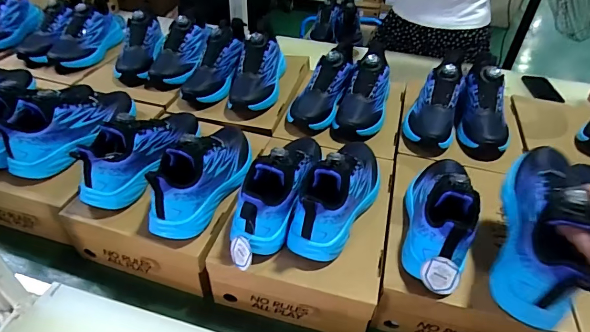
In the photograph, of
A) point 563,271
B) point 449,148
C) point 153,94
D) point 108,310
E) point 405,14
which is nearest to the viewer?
point 563,271

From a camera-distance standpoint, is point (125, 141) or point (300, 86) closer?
point (125, 141)

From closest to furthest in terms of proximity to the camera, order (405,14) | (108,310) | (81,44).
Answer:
(108,310) < (81,44) < (405,14)

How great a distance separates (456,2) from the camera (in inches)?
44.01

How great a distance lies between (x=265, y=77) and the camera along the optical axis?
839 millimetres

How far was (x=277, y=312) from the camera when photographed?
1.954 feet

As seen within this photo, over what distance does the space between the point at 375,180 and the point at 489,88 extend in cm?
35.2

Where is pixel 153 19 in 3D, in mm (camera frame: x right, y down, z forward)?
(-362, -375, 976)

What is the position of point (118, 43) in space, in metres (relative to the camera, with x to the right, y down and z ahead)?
(-0.507, -0.353, 1.096)

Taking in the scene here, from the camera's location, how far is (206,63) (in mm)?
861

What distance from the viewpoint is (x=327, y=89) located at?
80.1 cm

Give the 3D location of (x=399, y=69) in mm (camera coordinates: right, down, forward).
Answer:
(296, -272, 1077)

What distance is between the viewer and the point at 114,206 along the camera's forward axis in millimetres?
611

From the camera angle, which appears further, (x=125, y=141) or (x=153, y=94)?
(x=153, y=94)

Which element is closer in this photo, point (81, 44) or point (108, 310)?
point (108, 310)

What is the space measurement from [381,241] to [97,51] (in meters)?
0.891

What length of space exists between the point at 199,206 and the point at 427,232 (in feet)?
1.076

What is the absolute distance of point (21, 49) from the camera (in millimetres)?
968

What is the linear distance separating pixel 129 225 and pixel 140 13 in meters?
0.586

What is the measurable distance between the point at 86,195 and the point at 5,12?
0.827 m

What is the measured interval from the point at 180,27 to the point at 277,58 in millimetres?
258

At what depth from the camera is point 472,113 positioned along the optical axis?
0.777 meters

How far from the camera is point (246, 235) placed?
53.1 centimetres
